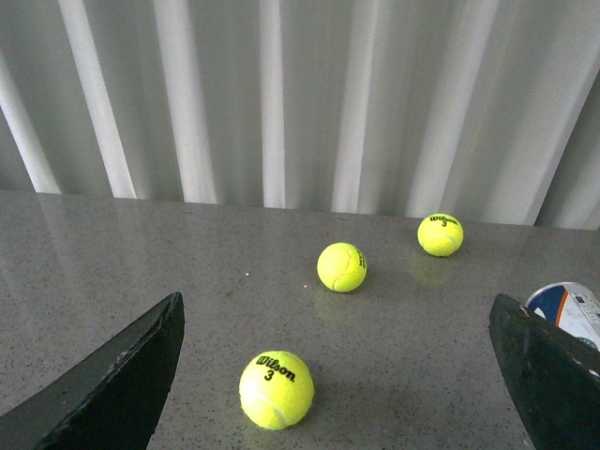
the Wilson ball at pixel (277, 388), width Answer: 6.7 cm.
